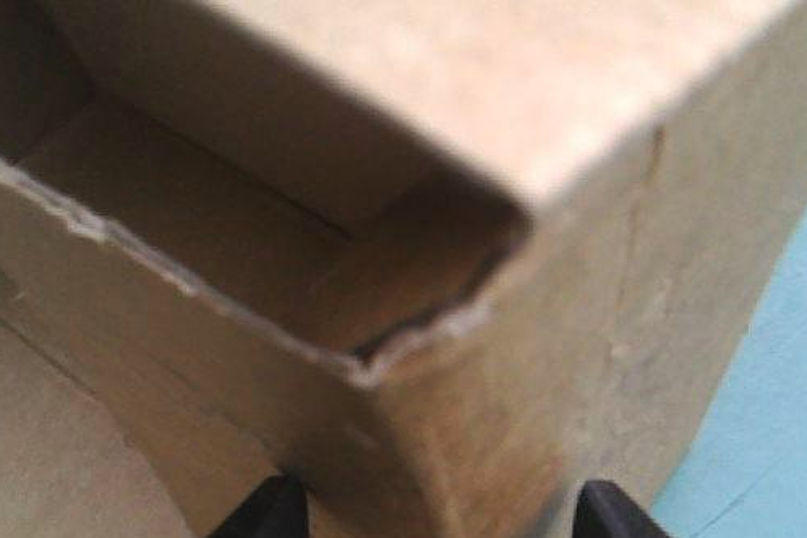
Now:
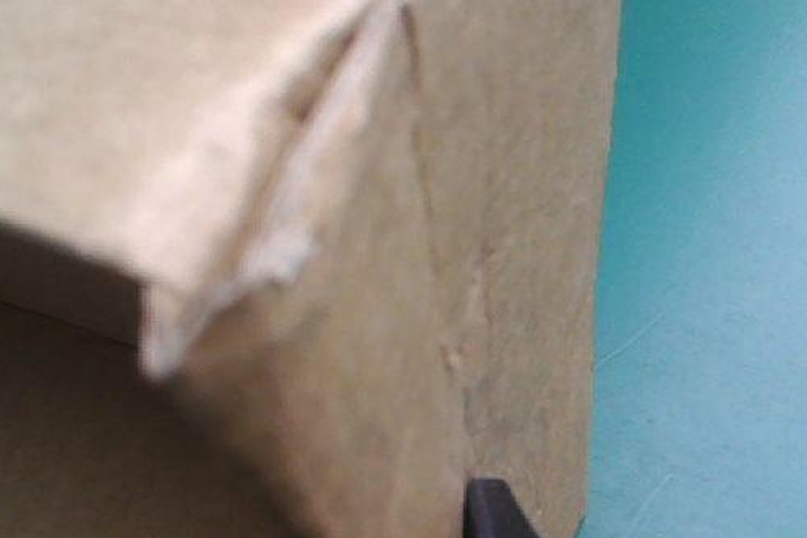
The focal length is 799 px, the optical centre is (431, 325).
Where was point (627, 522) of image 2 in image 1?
[753, 368]
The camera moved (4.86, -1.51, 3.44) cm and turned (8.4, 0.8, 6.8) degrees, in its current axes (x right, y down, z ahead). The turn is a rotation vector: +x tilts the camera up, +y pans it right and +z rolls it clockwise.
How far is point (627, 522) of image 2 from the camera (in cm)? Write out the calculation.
In image 1: (753, 368)
Lens distortion: small
Without the rotation = (753, 368) rotated by (-8.4, -0.8, -6.8) degrees = (755, 448)
Shift in x = 755 - 627 = 128 px
Pixels from centre = 755 - 431 = 324 px
Depth = (focal length * move right - pixels from centre * move ahead) / shift = (799 * 4.86 - 324 * 3.44) / 128 = (3883.14 - 1114.56) / 128 = 2768.58 / 128 = 21.6 cm
